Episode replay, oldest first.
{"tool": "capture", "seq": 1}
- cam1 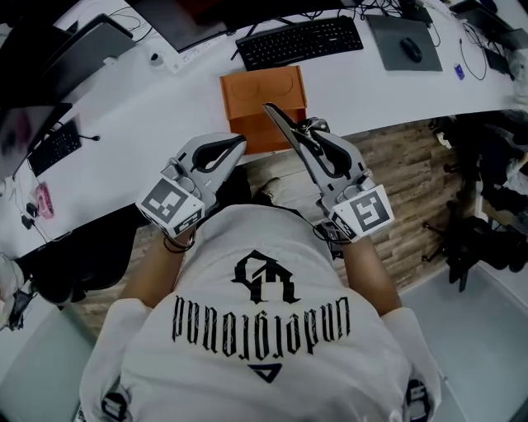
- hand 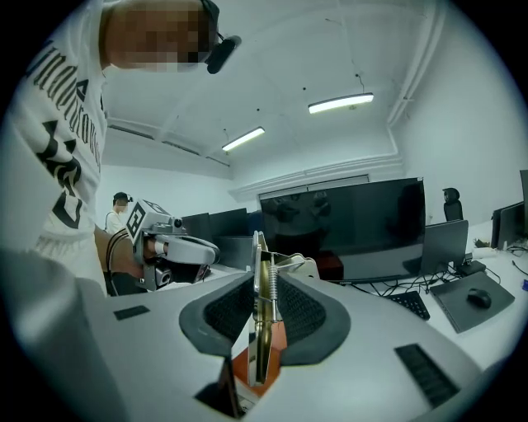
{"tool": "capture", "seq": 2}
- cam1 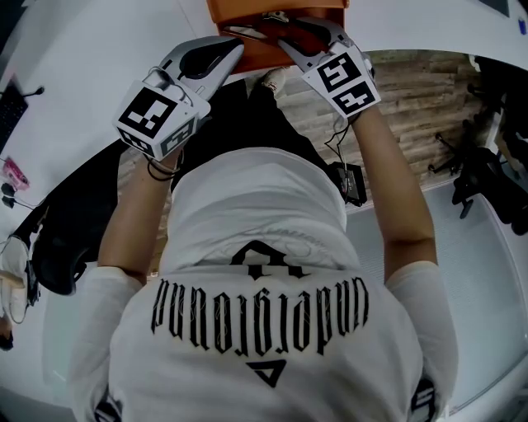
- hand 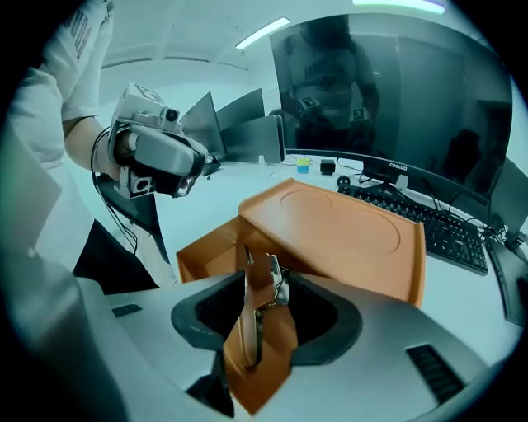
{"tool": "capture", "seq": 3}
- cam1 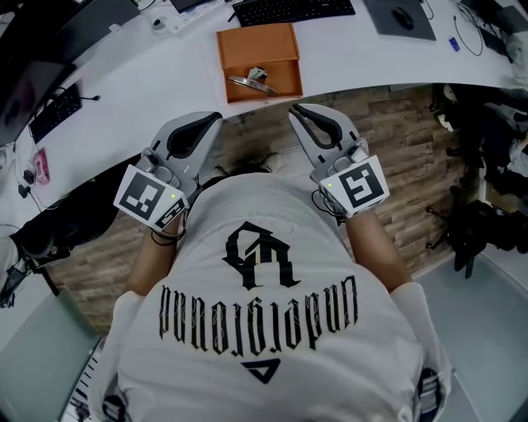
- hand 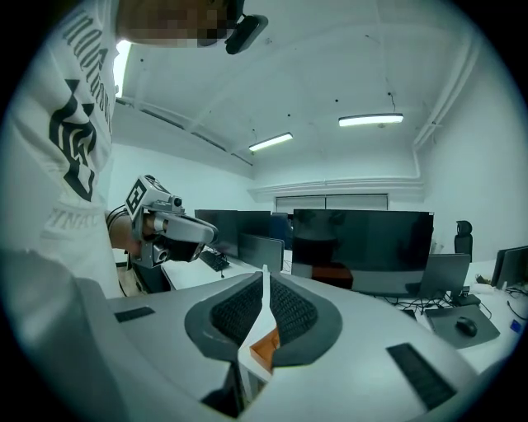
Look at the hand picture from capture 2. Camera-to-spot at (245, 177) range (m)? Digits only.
0.56
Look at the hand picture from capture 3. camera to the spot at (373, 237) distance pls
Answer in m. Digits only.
0.41
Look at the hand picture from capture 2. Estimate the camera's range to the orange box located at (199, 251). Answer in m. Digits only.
0.18
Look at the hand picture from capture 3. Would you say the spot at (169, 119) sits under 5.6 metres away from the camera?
yep
